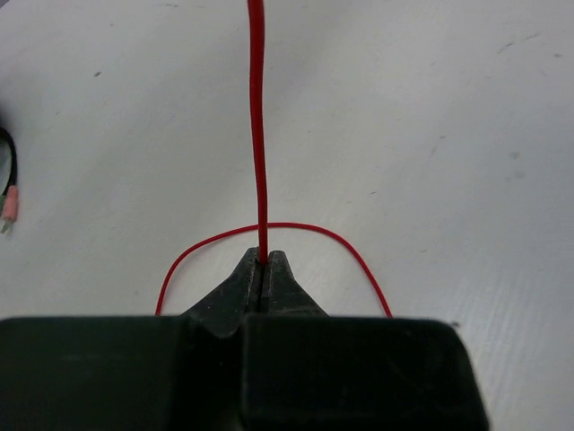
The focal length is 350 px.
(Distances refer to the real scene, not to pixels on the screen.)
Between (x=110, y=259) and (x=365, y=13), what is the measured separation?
0.308 metres

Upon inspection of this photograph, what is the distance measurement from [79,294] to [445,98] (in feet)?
1.026

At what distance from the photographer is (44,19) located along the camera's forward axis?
41.1 cm

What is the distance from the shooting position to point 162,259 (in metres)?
0.255

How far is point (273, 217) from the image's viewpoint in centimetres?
25.4

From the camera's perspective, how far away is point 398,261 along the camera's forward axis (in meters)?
0.226

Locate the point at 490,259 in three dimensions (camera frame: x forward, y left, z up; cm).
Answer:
(21.7, -13.0, -2.5)

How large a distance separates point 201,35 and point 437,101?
23.6 centimetres

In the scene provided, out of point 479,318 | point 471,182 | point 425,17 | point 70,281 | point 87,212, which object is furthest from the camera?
point 425,17

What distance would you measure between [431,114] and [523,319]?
0.155 metres

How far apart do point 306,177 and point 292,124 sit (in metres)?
0.052

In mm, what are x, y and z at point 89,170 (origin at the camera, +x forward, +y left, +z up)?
(303, 165, 42)

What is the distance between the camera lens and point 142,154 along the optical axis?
0.300 meters

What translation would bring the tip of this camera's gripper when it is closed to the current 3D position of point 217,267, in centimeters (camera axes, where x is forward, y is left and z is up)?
(9.6, 3.8, -1.7)

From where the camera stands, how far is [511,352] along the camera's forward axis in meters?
0.194

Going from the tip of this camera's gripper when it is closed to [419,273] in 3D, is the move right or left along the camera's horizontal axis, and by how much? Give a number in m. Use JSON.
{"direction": "right", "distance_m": 0.093}

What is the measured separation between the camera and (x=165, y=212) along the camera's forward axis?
0.272 metres

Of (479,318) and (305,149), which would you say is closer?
(479,318)

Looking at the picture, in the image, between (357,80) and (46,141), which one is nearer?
(357,80)

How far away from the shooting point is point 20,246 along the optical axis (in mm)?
281

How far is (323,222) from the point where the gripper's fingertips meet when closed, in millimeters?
104

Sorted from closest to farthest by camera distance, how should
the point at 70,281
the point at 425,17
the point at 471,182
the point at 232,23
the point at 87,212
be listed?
the point at 471,182 < the point at 70,281 < the point at 87,212 < the point at 425,17 < the point at 232,23

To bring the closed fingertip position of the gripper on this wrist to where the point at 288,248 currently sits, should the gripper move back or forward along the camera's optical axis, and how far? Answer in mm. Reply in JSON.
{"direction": "forward", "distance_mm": 93}

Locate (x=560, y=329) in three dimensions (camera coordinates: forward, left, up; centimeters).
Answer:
(19.5, -15.7, -6.2)

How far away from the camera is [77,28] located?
393mm

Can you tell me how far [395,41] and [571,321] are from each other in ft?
0.805

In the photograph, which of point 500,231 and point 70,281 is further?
point 70,281
